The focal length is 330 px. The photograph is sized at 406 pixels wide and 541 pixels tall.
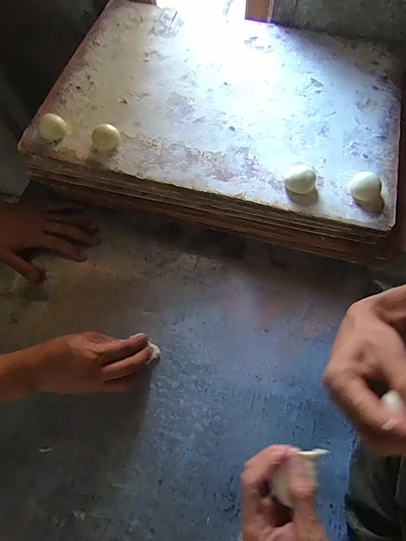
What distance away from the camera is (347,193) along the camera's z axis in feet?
1.559

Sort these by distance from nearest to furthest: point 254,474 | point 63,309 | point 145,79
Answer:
point 254,474 < point 63,309 < point 145,79

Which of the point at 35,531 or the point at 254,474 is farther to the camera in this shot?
the point at 35,531

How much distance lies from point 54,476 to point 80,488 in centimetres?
3.8

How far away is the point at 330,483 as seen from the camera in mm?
429

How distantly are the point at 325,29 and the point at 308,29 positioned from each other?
3.6 centimetres

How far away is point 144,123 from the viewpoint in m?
0.550

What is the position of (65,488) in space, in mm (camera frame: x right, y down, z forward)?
(-175, 276, 437)

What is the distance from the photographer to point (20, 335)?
0.513m

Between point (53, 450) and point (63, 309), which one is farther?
point (63, 309)

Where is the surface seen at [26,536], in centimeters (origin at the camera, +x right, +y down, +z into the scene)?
(-21.2, 32.0, 41.9)

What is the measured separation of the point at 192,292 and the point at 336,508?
1.107 feet

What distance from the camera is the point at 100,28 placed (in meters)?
0.659

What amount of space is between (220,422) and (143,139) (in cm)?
44.9

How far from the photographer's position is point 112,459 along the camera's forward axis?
448mm

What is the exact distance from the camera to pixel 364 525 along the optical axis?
1.239 feet

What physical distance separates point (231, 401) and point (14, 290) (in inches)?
15.12

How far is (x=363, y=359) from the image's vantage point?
282 mm

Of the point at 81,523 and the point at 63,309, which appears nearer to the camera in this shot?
the point at 81,523

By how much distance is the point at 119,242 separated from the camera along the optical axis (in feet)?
1.871

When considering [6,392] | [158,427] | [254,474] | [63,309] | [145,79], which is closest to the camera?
[254,474]

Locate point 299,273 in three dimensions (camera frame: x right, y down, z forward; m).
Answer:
(0.163, 0.003, 0.544)

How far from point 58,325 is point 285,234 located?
1.269 feet
